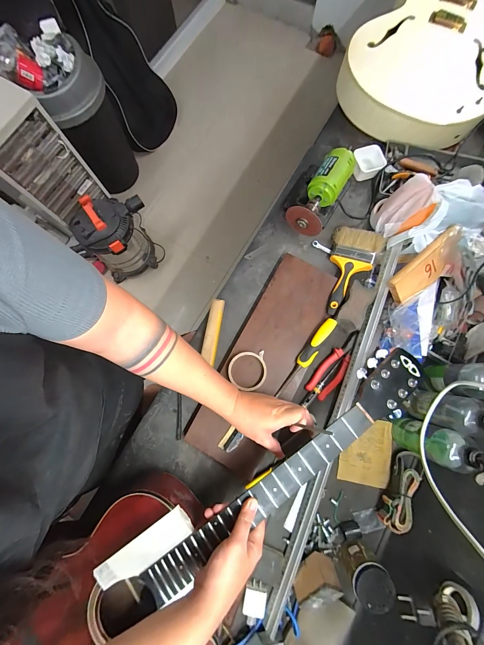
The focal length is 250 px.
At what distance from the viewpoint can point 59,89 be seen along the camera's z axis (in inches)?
41.26

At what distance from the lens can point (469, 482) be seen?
0.416m

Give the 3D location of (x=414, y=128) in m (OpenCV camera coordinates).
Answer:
(0.457, -0.515, 0.672)

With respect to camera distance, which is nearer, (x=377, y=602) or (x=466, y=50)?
(x=377, y=602)

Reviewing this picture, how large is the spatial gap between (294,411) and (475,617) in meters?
0.331

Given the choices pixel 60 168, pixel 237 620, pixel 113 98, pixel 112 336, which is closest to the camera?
pixel 112 336

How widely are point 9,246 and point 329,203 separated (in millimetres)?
602

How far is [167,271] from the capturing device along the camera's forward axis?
153.2cm

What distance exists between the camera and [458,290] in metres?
0.560

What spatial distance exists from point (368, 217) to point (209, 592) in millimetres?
811

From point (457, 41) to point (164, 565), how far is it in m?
1.369

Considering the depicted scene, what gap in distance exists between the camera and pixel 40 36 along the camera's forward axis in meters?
1.034

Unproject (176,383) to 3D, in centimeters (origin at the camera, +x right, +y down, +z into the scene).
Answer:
(-10.9, 10.2, 42.1)

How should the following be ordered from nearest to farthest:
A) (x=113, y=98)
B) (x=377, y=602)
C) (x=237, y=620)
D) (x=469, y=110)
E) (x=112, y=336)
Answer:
1. (x=112, y=336)
2. (x=377, y=602)
3. (x=237, y=620)
4. (x=469, y=110)
5. (x=113, y=98)

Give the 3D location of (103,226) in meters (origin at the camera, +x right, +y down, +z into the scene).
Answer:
(-0.608, -0.421, 1.116)

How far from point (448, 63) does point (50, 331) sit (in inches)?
45.15

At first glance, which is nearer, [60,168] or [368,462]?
[368,462]

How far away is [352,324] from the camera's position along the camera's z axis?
1.887 ft

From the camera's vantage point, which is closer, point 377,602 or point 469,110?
point 377,602

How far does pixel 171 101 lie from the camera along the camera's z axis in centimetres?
158.4

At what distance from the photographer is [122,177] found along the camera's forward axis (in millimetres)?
1607

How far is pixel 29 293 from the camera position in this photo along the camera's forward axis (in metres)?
0.219

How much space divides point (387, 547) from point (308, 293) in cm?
54.9
